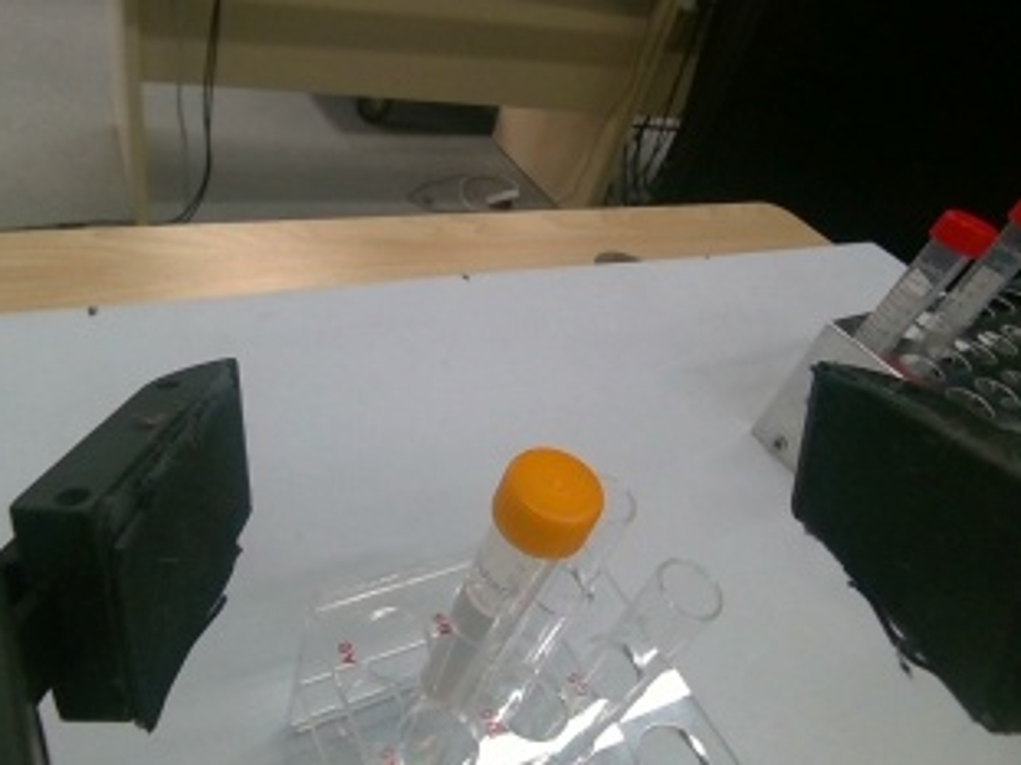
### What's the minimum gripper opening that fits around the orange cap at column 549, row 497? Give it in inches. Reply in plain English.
0.7 inches, roughly.

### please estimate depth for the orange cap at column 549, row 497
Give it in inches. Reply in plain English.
Close to 5.5 inches.

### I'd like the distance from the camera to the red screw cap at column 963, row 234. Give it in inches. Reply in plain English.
Maybe 11.2 inches.

